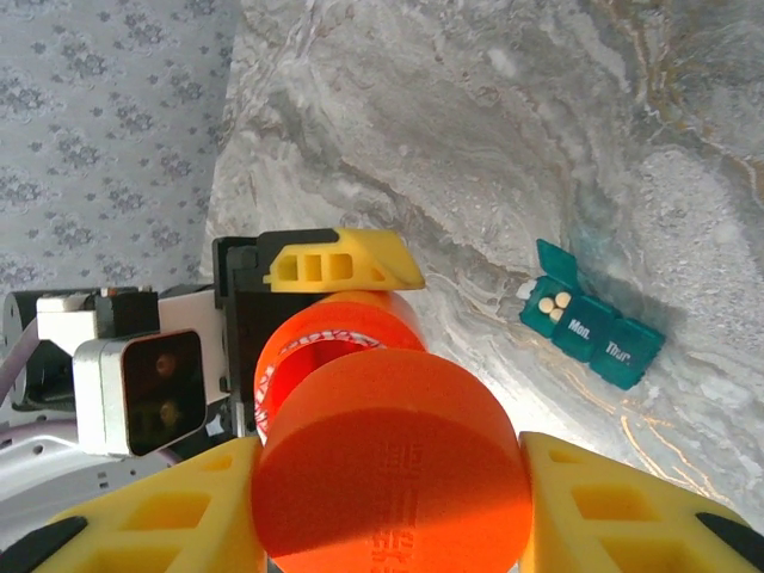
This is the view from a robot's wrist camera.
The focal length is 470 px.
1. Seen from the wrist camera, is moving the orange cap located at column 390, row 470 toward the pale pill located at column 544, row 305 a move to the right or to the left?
right
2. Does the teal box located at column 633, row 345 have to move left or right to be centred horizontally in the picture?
left
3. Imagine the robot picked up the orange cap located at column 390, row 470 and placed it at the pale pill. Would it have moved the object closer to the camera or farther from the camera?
farther
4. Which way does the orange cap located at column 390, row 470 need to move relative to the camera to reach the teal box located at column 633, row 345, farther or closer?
farther
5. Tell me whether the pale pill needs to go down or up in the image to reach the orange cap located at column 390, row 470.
down
